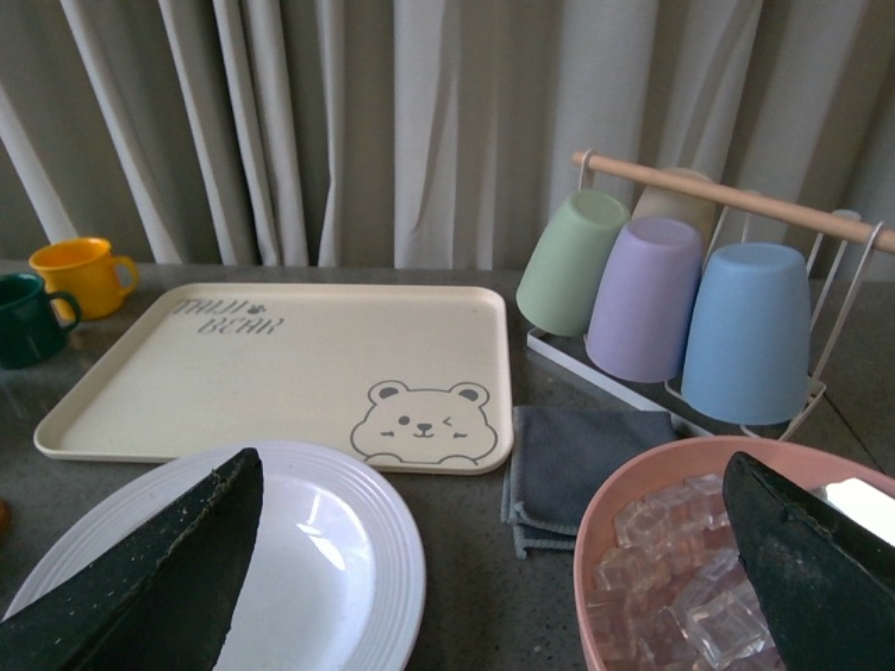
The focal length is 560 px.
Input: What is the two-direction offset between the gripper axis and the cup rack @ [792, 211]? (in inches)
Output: right by 9.3 and down by 1.8
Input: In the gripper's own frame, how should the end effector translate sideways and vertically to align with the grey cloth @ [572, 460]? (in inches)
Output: right by 3.2 and down by 8.1
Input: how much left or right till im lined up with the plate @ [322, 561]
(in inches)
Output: left by 3.4
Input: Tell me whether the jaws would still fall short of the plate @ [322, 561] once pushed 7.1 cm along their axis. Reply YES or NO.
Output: YES.
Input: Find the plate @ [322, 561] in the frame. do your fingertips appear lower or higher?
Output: Higher.
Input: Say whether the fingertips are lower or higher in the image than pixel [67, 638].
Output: Higher.
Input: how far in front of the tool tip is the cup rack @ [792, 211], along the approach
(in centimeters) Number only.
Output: 31.3
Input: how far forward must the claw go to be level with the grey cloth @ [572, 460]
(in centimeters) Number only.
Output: 22.9
